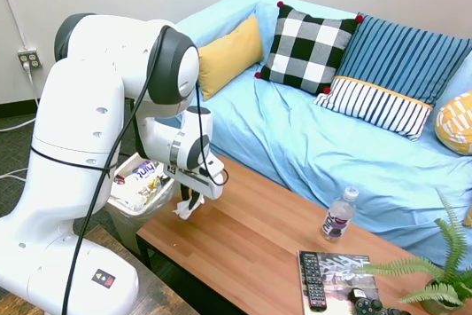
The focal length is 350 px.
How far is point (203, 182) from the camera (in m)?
1.000
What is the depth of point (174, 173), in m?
1.059
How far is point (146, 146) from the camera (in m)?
0.861
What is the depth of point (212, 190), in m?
0.982
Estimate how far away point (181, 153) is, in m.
0.842
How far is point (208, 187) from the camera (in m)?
0.993
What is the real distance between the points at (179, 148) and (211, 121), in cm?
13.3
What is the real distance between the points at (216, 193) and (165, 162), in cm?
19.2
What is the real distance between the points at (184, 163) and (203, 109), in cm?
15.8
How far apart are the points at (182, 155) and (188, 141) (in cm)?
3.7
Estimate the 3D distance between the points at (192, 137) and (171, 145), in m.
0.055
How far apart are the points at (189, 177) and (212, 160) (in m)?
0.092
